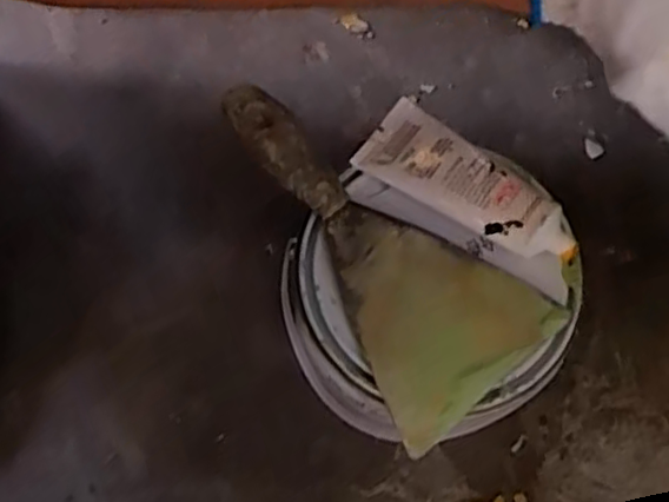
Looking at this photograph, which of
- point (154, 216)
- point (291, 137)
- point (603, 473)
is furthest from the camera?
point (154, 216)

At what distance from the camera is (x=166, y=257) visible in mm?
592

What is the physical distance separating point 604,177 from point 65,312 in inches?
16.77

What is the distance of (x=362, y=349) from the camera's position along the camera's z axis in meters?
0.412

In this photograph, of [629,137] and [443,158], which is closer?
[443,158]

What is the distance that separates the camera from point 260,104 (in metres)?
0.425

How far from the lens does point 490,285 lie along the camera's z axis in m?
0.420

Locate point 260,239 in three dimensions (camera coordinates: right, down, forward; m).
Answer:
(-0.056, -0.008, 0.582)

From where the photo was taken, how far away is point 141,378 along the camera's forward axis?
0.570m

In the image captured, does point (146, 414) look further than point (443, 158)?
Yes

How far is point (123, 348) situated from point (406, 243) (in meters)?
0.262

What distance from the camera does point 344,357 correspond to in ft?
1.358

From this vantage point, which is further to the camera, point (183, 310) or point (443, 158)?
point (183, 310)

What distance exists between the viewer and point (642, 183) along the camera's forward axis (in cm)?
60.5

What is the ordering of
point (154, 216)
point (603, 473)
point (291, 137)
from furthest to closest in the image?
point (154, 216) → point (603, 473) → point (291, 137)

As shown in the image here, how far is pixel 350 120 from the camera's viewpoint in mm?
610

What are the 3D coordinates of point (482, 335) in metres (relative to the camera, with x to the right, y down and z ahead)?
(0.078, 0.045, 0.411)

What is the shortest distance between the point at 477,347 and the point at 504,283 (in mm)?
39

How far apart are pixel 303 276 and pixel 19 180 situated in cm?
28.9

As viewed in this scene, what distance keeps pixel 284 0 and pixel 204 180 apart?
1.026ft

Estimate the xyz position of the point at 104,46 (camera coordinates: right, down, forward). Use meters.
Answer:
(-0.187, -0.166, 0.626)

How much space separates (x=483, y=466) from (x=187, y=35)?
0.400 m

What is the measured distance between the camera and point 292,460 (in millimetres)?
544
